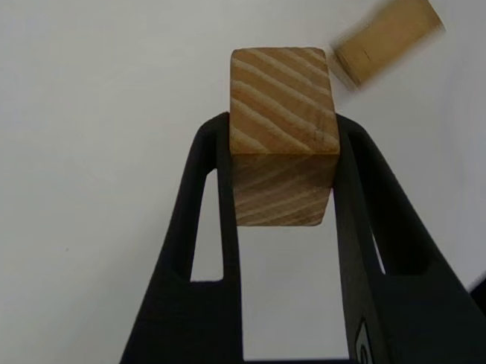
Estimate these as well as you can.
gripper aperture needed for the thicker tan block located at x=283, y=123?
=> Around 0.025 metres
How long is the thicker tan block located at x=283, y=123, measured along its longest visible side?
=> Around 0.048 metres
